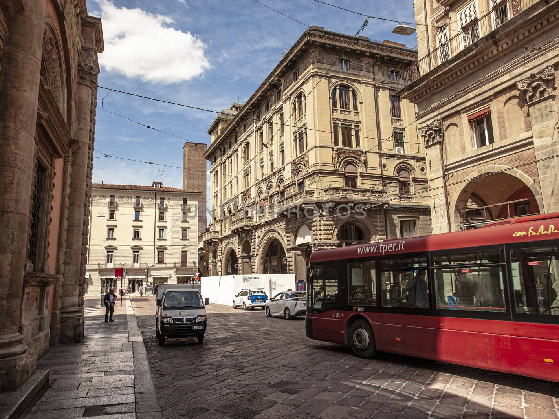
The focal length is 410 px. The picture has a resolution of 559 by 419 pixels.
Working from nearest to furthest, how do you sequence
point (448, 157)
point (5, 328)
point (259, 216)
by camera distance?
point (5, 328), point (448, 157), point (259, 216)

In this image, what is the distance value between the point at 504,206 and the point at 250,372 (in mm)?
14269

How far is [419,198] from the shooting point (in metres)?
32.4

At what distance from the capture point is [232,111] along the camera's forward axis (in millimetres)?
56824

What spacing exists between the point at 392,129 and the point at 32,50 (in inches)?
1175

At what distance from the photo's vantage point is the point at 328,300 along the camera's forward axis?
10533mm

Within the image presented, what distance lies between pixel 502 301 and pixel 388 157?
26412mm

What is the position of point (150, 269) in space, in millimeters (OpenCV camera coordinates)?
(-17175, 8035, 53810)

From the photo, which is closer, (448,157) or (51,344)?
(51,344)

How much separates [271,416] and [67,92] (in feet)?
33.0

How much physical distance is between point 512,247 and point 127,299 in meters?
41.4

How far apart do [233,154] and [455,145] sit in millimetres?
32359

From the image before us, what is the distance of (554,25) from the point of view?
13.0 meters

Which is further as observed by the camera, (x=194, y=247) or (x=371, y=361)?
(x=194, y=247)

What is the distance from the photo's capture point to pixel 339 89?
104ft

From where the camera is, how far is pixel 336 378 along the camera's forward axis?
7.20 metres

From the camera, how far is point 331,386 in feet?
21.7

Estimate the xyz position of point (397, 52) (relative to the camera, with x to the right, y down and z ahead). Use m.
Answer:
(9.69, -12.91, 33.47)

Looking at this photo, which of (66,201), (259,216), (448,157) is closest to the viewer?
(66,201)

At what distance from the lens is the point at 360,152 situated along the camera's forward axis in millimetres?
31053

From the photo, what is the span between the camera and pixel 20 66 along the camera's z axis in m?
5.79

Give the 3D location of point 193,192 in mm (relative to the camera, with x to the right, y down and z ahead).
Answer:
(-12219, -2466, 57844)

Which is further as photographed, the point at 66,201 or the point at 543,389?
the point at 66,201
